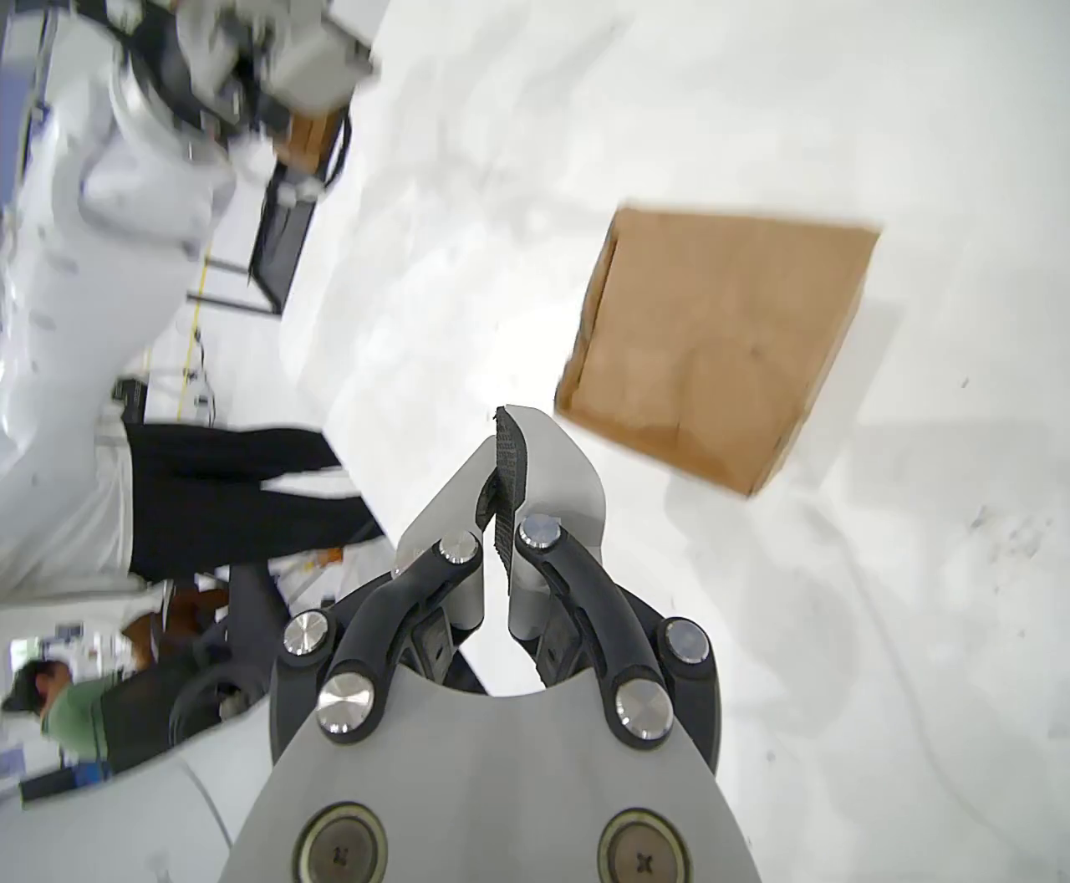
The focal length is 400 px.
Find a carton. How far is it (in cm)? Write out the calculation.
Location: (720, 341)
Endpoints: (662, 462), (752, 216)
Apparent span = √((752 - 662)² + (462 - 216)²) = 262 px
True span ≈ 8.4 cm
Depth = focal length · true span / apparent span = 400 · 8.4 / 262 = 12.8 cm
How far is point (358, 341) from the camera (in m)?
0.39
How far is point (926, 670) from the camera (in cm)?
14.5
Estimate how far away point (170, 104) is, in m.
0.19
